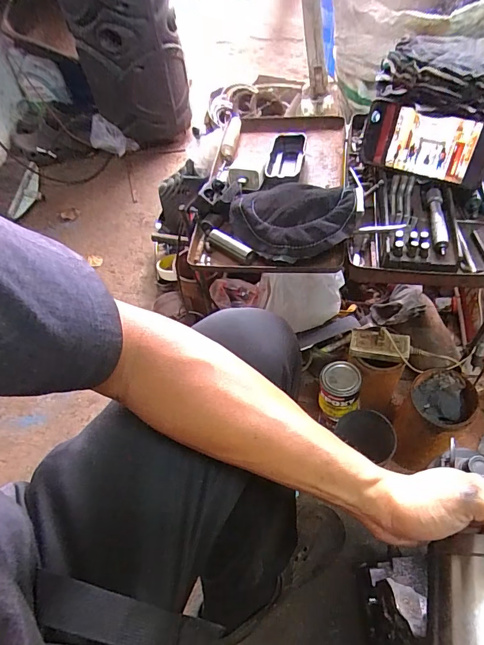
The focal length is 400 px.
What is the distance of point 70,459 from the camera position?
0.380 m

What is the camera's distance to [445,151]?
531 mm

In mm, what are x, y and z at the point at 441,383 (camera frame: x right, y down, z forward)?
(316, 99, 590)

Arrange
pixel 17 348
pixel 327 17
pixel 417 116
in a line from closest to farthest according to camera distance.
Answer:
1. pixel 17 348
2. pixel 417 116
3. pixel 327 17

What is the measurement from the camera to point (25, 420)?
834mm

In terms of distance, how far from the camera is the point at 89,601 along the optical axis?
0.953 ft

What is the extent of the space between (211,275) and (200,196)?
224 mm

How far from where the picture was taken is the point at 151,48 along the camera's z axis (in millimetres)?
1270

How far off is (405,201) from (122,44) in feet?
3.241

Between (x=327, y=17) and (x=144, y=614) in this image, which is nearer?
(x=144, y=614)

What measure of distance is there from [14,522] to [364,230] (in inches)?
18.79

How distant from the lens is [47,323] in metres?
0.250

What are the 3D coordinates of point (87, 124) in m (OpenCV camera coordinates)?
(-0.452, -0.579, 1.399)

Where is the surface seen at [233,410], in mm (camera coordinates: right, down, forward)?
(-5, 70, 303)

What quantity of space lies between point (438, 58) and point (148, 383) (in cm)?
51.9

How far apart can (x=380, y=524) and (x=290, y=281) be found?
0.523 meters

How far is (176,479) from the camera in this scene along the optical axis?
360 millimetres

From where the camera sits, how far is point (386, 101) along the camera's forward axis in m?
0.555

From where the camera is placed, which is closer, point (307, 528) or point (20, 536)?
point (20, 536)

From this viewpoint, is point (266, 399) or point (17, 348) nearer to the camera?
point (17, 348)

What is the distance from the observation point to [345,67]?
0.877m

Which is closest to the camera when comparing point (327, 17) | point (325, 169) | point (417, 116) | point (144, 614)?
point (144, 614)

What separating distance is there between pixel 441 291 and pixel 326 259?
550mm
